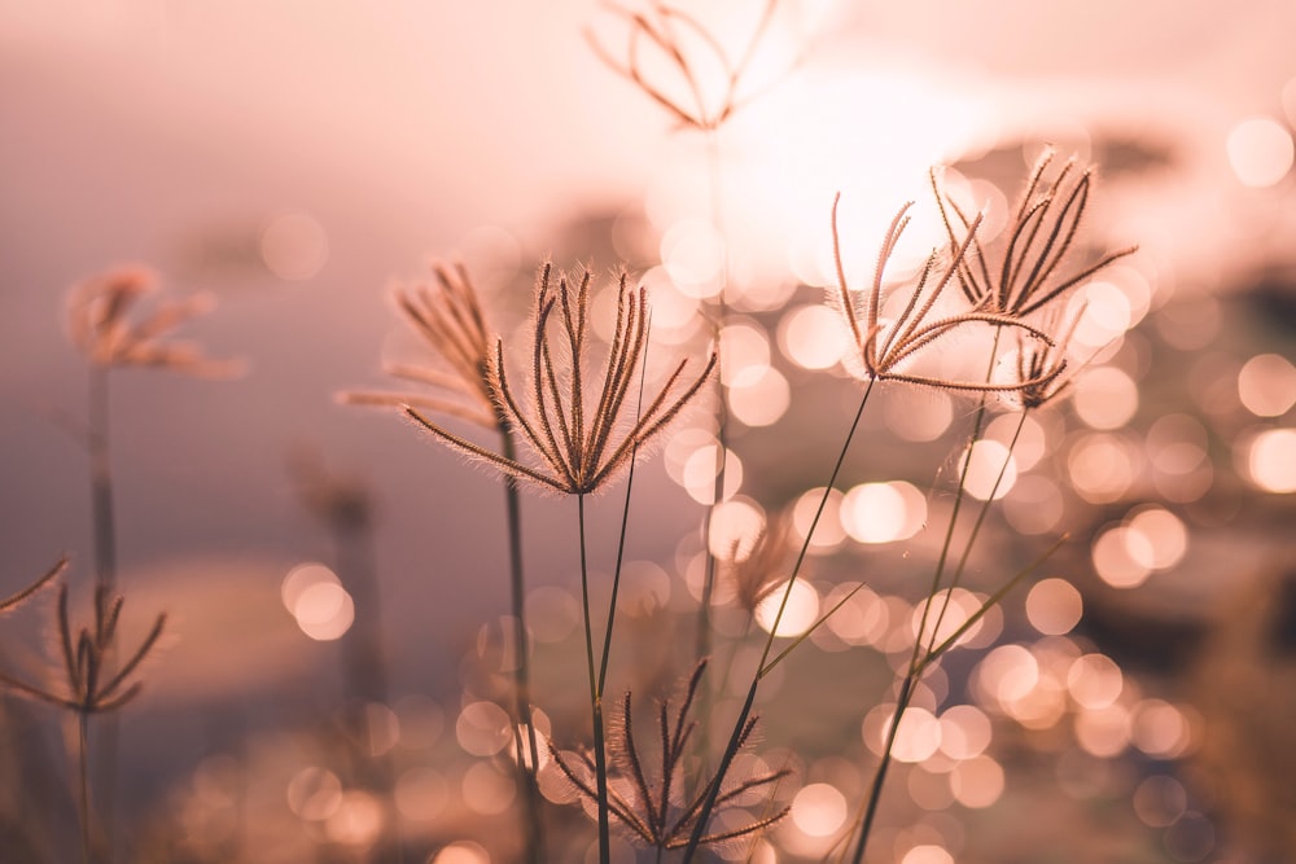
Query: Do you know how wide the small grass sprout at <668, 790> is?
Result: Best guess: 8.0 centimeters.
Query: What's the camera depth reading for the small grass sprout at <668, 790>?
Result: The camera is 35.0 centimeters from the small grass sprout at <668, 790>.
